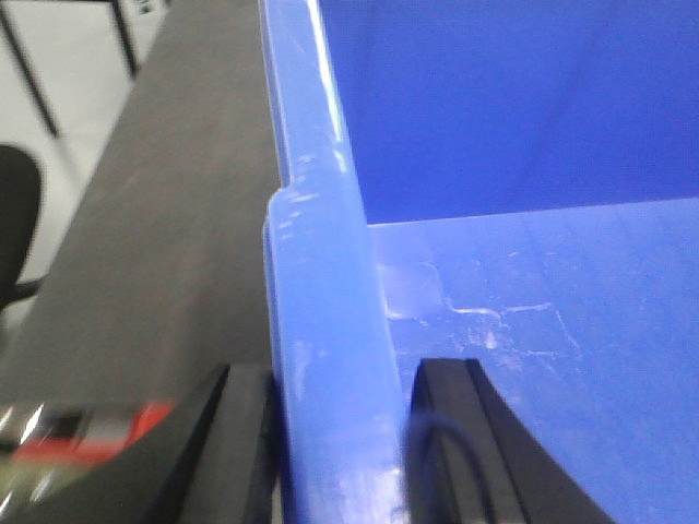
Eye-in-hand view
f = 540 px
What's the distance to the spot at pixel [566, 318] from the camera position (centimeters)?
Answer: The spot at pixel [566, 318] sits about 30.4 centimeters away.
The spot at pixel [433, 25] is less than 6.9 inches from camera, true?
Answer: nope
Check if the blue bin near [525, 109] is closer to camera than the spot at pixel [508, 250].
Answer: yep
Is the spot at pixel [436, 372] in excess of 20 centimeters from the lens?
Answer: nope
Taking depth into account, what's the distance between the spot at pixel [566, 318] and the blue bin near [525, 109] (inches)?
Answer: Straight line: 4.7 inches.
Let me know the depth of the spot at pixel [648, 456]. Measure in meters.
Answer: That's 0.266 meters.
